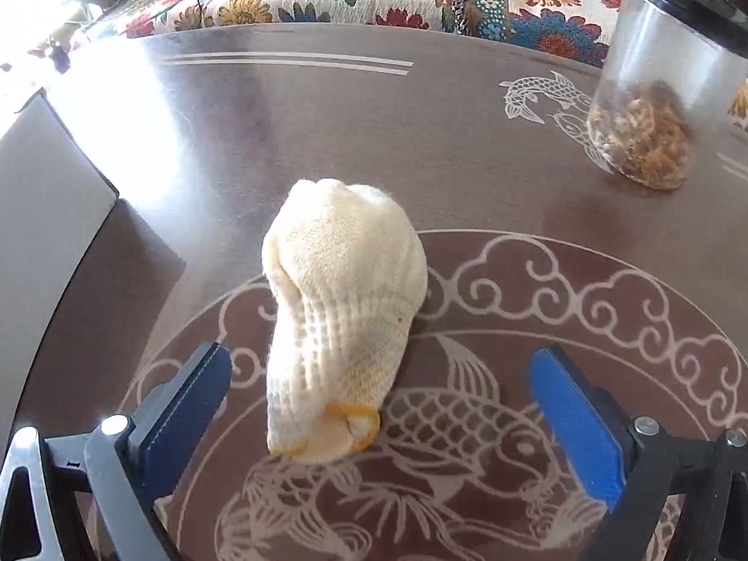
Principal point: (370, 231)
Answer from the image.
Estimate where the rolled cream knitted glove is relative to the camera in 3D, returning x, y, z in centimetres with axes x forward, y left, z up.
(11.2, 1.1, -1.9)
